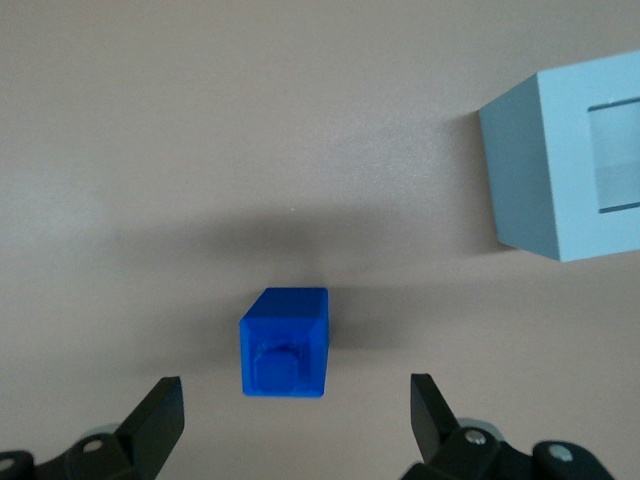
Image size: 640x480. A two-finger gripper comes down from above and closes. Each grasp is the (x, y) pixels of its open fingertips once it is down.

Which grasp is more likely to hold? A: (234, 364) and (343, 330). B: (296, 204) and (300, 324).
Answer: A

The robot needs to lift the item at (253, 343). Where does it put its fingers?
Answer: [[231, 343], [343, 343]]

